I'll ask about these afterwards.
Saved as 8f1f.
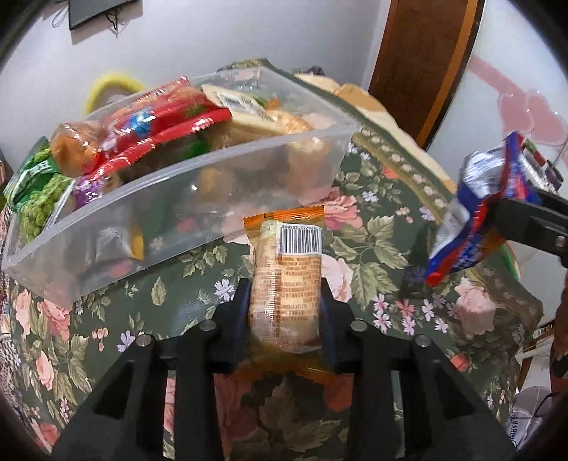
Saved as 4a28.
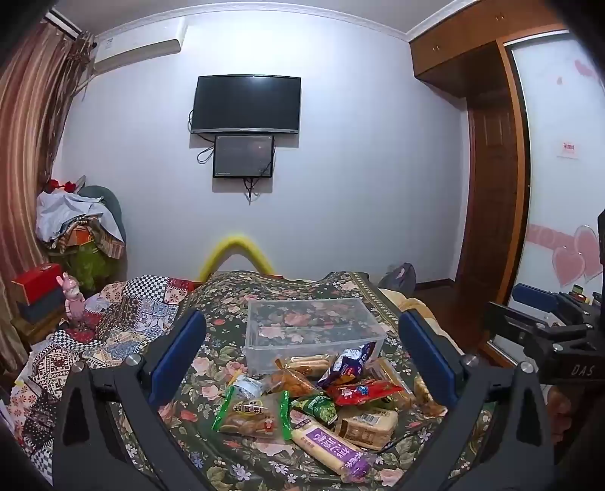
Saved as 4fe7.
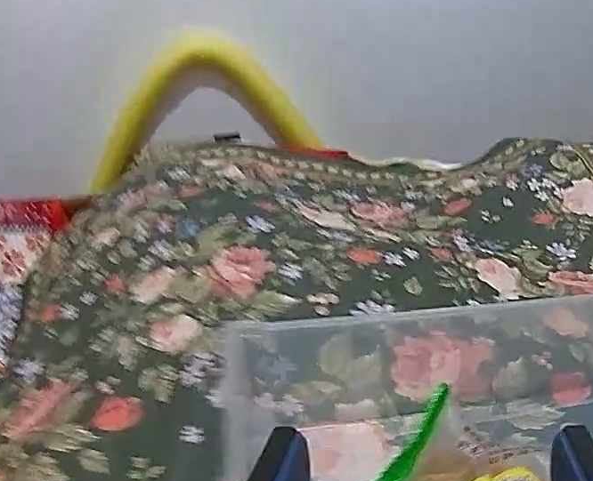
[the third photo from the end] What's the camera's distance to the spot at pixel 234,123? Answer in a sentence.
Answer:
The distance from the camera to the spot at pixel 234,123 is 0.122m.
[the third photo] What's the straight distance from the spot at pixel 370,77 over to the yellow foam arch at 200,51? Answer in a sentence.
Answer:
The spot at pixel 370,77 and the yellow foam arch at 200,51 sit about 0.438m from each other.
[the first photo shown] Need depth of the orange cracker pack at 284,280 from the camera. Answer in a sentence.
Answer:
Along the camera's viewing axis, the orange cracker pack at 284,280 is 0.107m out.
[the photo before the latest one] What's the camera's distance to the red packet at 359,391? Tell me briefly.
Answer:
The depth at the red packet at 359,391 is 0.253m.
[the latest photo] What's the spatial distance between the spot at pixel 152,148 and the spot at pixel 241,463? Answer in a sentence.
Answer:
The straight-line distance between the spot at pixel 152,148 and the spot at pixel 241,463 is 1.306m.
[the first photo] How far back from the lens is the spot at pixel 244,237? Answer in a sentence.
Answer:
The distance from the camera to the spot at pixel 244,237 comes out to 0.152m.
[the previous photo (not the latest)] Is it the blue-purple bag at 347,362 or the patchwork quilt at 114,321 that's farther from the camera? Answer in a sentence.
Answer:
For the blue-purple bag at 347,362 versus the patchwork quilt at 114,321, the deeper object is the patchwork quilt.
